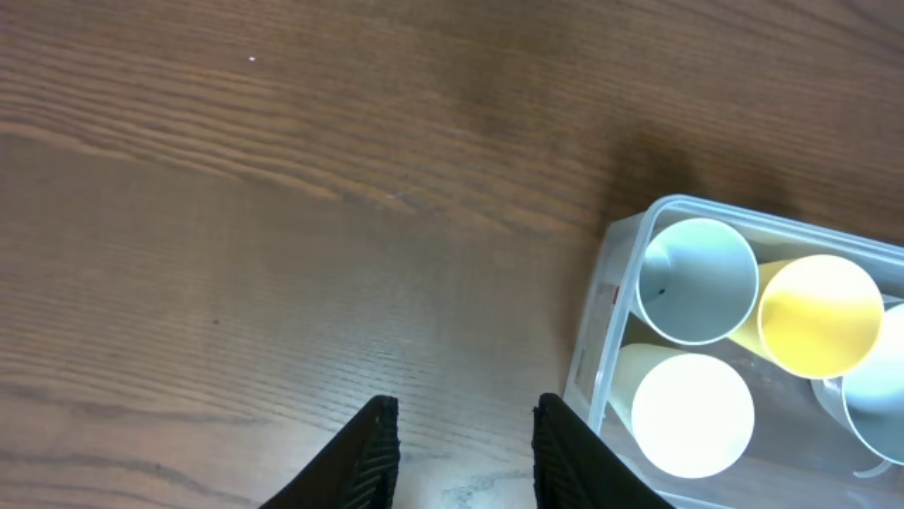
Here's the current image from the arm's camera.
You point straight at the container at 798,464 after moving 28.6 cm right and 25.0 cm down.
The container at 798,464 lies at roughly 37.7 cm from the camera.
